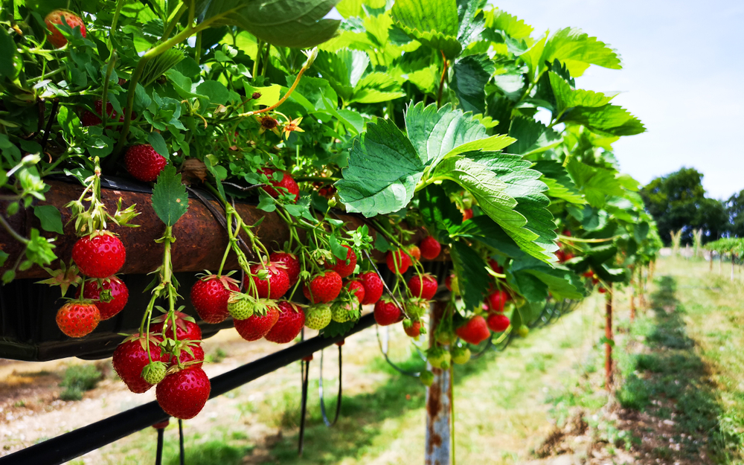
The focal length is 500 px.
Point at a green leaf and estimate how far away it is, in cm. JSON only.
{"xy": [501, 196], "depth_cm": 35.6}
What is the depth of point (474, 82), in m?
0.547
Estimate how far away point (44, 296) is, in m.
0.297
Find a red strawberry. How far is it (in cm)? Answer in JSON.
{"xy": [136, 361], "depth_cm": 28.3}
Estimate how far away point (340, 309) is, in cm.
42.2
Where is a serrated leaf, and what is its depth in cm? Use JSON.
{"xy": [380, 171], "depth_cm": 39.9}
